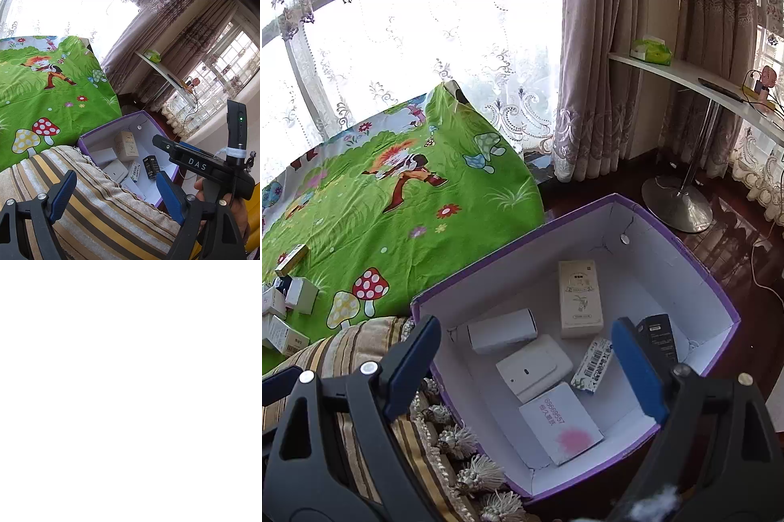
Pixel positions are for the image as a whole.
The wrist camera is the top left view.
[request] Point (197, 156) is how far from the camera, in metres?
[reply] It's about 0.117 m away.
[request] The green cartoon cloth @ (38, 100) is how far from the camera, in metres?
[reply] It's about 0.242 m away.
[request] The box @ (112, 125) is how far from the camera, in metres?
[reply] It's about 0.356 m away.
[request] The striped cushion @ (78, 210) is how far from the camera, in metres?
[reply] It's about 0.099 m away.
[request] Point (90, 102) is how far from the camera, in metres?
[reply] It's about 0.347 m away.
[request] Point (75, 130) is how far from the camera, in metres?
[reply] It's about 0.261 m away.
